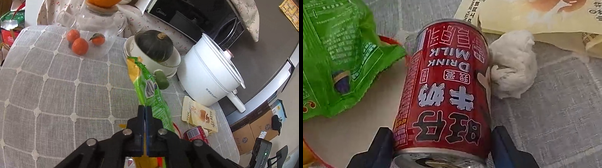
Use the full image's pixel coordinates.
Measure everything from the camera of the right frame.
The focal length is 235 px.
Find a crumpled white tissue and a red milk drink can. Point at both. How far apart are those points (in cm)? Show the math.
Crumpled white tissue: at (512, 68), depth ≈ 14.2 cm
Red milk drink can: at (447, 94), depth ≈ 10.8 cm
Difference in the image plane ≈ 4.3 cm
Depth difference = 14.2 - 10.8 = 3.4 cm
Distance = √(difference in the image plane² + depth difference²) = √(4.3² + 3.4²) = 5.5 cm
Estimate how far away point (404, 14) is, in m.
0.225
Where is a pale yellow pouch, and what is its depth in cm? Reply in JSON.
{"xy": [552, 2], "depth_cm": 16.6}
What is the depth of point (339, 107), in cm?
15.6
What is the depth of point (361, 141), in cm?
16.5
